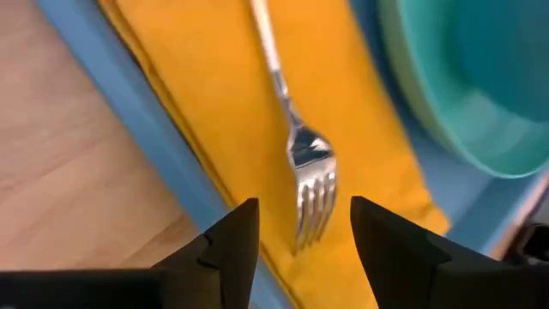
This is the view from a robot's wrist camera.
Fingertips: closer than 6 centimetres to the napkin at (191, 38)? No.
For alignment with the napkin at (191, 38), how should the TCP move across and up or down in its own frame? Left: 4.6 centimetres; up: 6.3 centimetres.
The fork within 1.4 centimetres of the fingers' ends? No.
